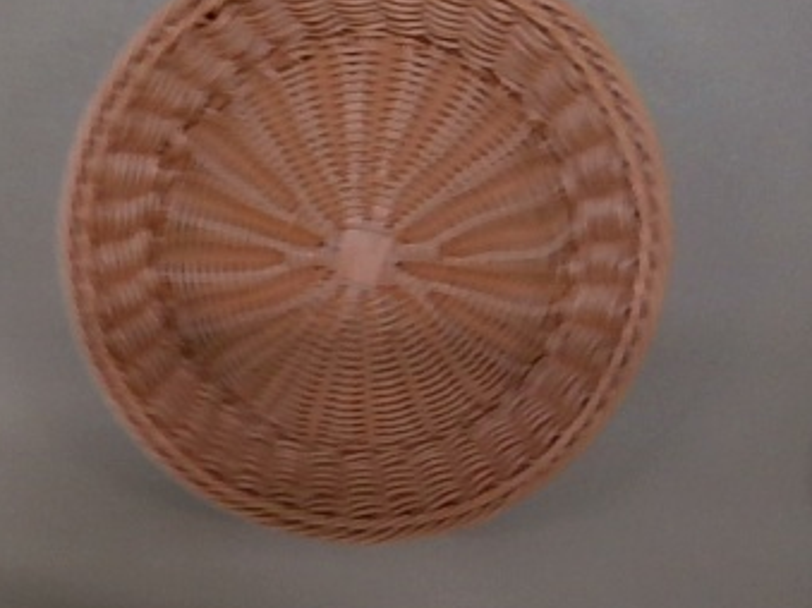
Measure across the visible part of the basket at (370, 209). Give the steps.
Physical size ≈ 28.8 cm
Edge pixels: (69, 283), (664, 184)
Size in pixels = √((664 - 69)² + (283 - 184)²) = 603 px
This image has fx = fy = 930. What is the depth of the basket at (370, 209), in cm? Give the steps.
Depth = focal length · physical size / size in pixels = 930 · 28.8 / 603 = 44.4 cm
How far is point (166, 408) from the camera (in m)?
0.489
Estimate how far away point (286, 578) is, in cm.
56.2
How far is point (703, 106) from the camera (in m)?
0.465
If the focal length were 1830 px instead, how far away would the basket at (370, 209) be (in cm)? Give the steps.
Depth = focal length · physical size / size in pixels = 1830 · 28.8 / 603 = 87.4 cm
